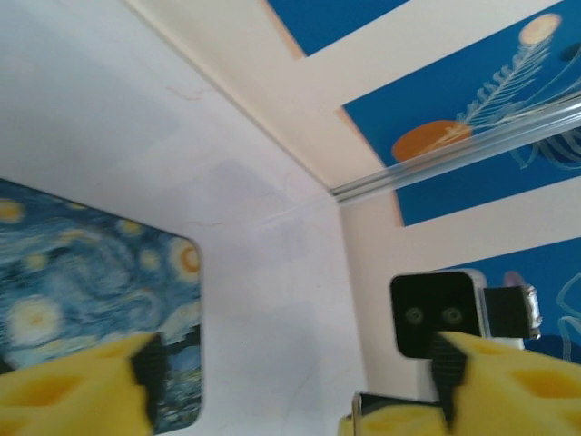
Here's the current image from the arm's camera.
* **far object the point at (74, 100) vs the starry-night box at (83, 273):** the point at (74, 100)
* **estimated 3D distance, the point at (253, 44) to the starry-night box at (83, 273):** 16.6 in
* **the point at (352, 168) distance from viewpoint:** 32.2 in
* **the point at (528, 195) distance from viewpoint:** 27.3 in
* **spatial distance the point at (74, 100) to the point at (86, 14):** 4.4 in
